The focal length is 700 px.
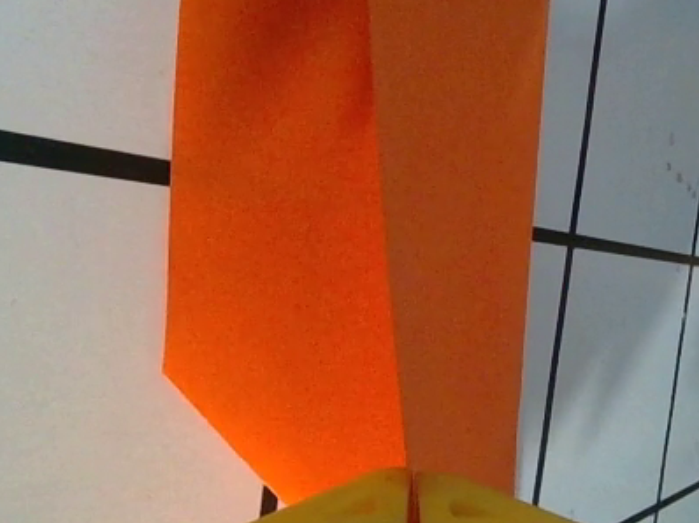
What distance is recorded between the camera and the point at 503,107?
16.3cm

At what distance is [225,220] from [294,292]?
19 mm

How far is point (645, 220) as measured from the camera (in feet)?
0.756

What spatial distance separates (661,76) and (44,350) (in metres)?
0.208

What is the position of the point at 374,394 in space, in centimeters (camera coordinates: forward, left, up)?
(13.6, -0.5, -2.6)

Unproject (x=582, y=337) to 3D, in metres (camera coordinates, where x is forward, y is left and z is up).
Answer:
(0.209, -0.071, -0.023)

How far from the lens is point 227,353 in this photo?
120mm

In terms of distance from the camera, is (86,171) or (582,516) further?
(582,516)

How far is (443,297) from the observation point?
154mm

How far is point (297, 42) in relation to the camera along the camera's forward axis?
11.9 cm

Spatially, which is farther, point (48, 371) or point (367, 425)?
point (367, 425)

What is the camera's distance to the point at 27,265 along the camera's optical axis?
0.315 feet

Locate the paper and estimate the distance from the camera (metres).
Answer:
(350, 176), 0.129 metres

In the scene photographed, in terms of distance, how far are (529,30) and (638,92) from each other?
0.067 m

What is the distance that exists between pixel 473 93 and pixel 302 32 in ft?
0.164

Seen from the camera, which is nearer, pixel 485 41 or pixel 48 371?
pixel 48 371

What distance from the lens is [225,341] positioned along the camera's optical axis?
120 millimetres

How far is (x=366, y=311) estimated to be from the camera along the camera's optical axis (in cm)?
13.4
